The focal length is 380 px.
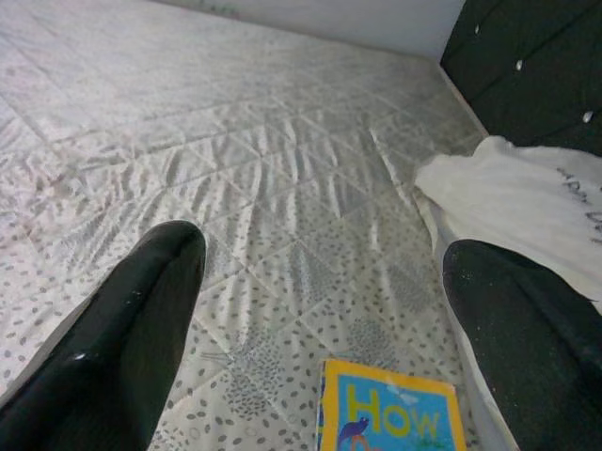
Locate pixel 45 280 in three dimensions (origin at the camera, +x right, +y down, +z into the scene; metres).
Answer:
(-0.309, 0.066, 0.454)

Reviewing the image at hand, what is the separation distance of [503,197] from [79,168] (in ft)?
2.11

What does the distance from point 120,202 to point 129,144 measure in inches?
5.93

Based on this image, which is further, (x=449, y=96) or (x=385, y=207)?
(x=449, y=96)

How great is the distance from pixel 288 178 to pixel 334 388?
0.38 m

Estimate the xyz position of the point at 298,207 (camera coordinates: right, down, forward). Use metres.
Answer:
(-0.010, -0.030, 0.641)

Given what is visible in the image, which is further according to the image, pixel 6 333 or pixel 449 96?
pixel 449 96

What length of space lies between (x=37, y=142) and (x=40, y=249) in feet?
0.79

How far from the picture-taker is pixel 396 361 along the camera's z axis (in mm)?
482

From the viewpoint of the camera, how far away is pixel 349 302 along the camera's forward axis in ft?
1.73

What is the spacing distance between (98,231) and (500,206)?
55.7cm

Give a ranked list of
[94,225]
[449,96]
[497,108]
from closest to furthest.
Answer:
1. [94,225]
2. [497,108]
3. [449,96]

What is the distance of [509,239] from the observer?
48.9cm

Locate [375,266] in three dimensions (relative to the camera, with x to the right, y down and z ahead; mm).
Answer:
(109, 63, 585)

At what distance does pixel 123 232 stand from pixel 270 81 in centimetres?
58.7

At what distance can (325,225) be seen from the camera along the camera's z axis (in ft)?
2.05

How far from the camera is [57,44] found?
0.87 metres

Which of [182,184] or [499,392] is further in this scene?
[182,184]

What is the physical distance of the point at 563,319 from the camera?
6.4 centimetres

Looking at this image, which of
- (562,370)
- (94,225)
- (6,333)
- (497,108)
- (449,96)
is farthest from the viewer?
(449,96)

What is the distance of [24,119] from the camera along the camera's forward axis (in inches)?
25.89

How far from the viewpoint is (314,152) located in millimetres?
767

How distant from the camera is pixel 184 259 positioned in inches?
3.42
